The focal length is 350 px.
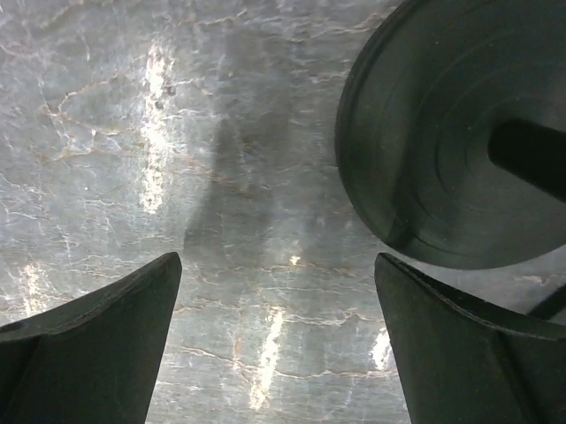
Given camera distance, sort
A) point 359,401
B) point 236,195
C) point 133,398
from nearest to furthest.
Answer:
point 133,398 → point 236,195 → point 359,401

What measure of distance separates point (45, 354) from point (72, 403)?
0.016m

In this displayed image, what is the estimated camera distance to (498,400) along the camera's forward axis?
0.067 metres

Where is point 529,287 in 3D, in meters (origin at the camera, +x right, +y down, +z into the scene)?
(0.118, 0.035, 0.162)

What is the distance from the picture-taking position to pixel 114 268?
0.164 m

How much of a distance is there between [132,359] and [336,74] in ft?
0.383

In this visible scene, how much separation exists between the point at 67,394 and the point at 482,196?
0.142m

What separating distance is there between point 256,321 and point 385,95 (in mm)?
121

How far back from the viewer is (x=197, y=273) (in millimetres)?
164

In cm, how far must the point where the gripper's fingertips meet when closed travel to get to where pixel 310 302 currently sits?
3.5

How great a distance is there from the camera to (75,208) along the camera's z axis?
15.2cm

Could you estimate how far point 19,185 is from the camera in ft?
0.485

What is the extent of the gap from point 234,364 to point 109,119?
0.450ft

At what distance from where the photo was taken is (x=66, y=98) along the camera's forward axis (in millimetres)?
132

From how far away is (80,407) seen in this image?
0.250ft

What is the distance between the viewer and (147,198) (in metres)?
0.149

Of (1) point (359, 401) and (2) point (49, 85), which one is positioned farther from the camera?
(1) point (359, 401)

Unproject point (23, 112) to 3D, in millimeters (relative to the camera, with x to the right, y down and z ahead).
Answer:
(-102, -40, 135)

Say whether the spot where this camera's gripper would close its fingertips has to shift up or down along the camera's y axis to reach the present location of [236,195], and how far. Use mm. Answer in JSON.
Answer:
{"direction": "up", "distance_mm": 28}

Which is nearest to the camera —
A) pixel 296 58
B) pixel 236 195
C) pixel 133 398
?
pixel 133 398

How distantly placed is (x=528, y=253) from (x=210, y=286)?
0.459 feet

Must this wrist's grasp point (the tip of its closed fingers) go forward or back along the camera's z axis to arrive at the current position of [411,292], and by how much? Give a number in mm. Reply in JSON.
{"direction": "back", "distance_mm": 41}

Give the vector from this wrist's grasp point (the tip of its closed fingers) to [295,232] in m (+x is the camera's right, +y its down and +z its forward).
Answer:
(0.008, -0.012, 0.005)

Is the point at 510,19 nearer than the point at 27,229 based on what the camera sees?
Yes

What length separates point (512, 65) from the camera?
0.112m

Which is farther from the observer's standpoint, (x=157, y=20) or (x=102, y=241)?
(x=102, y=241)

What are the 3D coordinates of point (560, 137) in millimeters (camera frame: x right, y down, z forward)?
(76, -21, 93)
